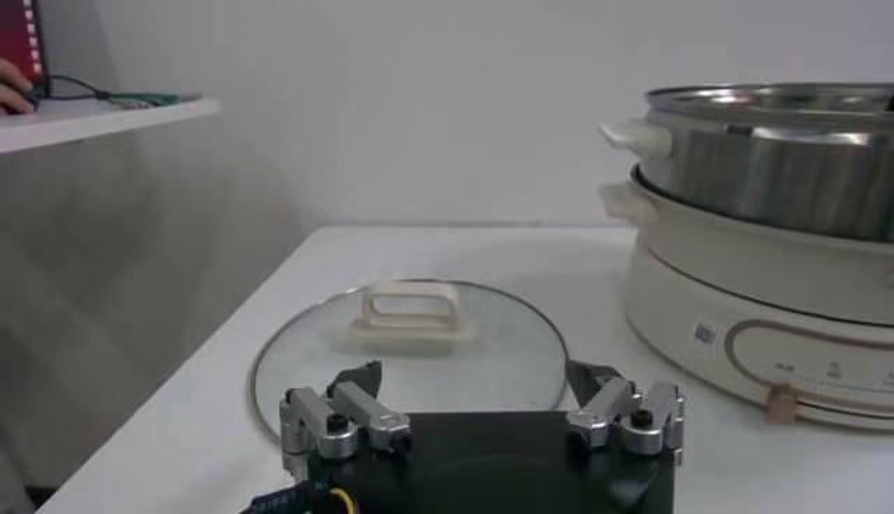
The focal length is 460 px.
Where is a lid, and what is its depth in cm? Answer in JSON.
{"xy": [467, 347], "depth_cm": 43.4}
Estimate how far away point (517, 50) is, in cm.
63.7
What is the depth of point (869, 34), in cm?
59.0
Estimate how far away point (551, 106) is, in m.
0.66
